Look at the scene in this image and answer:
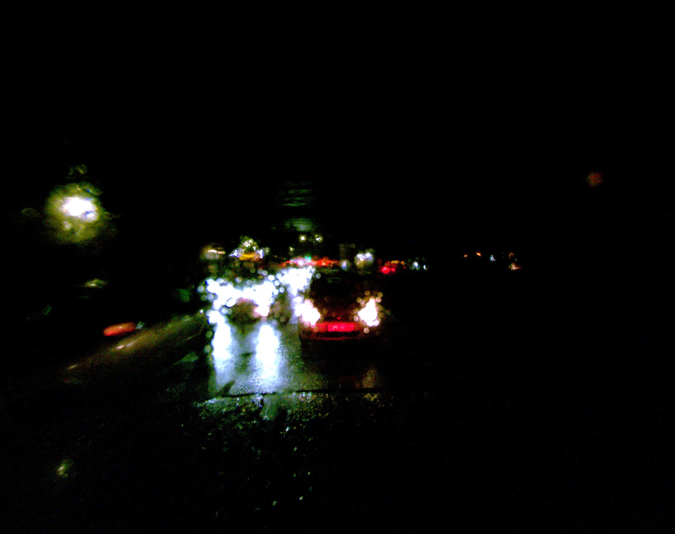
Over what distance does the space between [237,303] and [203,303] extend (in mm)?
3641

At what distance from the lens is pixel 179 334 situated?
141 inches

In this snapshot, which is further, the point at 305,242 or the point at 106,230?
the point at 305,242

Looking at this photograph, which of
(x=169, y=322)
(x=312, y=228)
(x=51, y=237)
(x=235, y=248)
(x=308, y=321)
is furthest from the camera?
(x=235, y=248)

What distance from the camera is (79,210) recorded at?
36.2 ft

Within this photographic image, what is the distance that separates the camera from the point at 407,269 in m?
54.0

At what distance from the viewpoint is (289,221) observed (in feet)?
57.9

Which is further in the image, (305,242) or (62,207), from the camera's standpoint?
(305,242)

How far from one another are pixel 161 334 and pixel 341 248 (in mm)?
39052

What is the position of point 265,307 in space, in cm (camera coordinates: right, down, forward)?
(-260, 131, 838)

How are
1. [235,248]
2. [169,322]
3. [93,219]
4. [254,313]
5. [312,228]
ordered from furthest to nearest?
[235,248]
[312,228]
[93,219]
[254,313]
[169,322]

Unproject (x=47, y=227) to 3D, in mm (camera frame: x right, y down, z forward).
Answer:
(-12011, -1721, 9782)

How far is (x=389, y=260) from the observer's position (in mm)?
72238

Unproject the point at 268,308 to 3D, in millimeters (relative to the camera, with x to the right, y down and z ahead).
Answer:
(-2519, 1379, 8487)

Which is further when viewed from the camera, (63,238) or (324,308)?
(63,238)

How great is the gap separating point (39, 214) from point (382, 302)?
46.8ft

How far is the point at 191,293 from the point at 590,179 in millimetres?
6142

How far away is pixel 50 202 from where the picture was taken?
32.4ft

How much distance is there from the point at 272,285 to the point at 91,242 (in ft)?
32.3

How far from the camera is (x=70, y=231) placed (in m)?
10.6

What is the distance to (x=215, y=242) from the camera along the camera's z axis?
78.0 ft

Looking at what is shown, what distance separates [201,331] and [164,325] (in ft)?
2.70

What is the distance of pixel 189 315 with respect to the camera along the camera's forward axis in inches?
159
